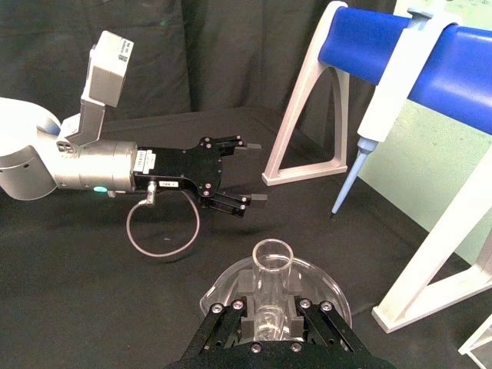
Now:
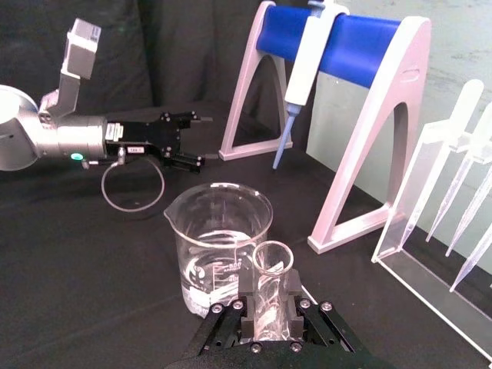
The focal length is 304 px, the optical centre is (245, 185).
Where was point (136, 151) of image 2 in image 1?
[169, 185]
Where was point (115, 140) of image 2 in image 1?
[145, 172]
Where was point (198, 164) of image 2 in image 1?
[242, 207]
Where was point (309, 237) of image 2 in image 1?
[375, 309]
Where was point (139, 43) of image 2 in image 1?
[180, 43]
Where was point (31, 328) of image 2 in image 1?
out of view
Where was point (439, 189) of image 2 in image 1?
out of view
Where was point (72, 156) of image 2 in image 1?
[95, 189]
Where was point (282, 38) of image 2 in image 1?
[356, 51]
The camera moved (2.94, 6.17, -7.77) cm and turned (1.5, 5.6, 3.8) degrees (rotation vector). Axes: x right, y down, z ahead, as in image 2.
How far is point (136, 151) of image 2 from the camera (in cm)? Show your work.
In image 1: (169, 185)
Lens distortion: small
With the camera's turn undone = (169, 185) rotated by (-1.5, -5.6, -3.8) degrees = (137, 199)
Parallax in y = 199 − 151 = 48 px
Pixels from centre = 199 − 185 = 14 px
Depth = (focal length × move down − pixels from centre × move ahead) / parallax = (304 × 6.17 − 14 × (-7.77)) / 48 = (1875.68 − (-108.78)) / 48 = 1984.46 / 48 = 41.3 cm
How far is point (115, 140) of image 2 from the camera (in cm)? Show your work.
In image 1: (145, 172)
Lens distortion: small
With the camera's turn undone = (145, 172) rotated by (-1.5, -5.6, -3.8) degrees = (111, 188)
Parallax in y = 188 − 140 = 48 px
Pixels from centre = 188 − 185 = 3 px
Depth = (focal length × move down − pixels from centre × move ahead) / parallax = (304 × 6.17 − 3 × (-7.77)) / 48 = (1875.68 − (-23.31)) / 48 = 1898.99 / 48 = 39.6 cm
